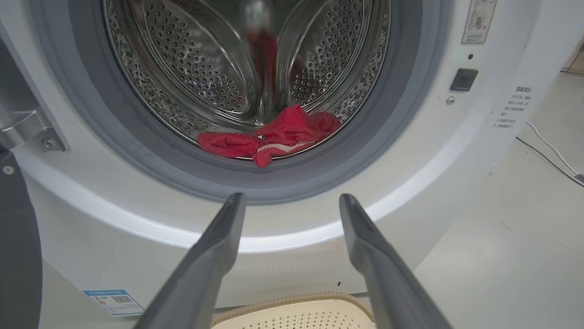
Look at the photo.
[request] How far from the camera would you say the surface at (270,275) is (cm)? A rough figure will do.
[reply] 36
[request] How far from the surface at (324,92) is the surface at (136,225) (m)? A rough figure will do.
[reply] 0.42
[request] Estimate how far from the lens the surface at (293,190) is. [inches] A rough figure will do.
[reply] 11
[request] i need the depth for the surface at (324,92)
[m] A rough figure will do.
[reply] 0.52
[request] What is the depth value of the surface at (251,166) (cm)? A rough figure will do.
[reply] 31
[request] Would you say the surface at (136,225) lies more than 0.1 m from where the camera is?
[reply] yes
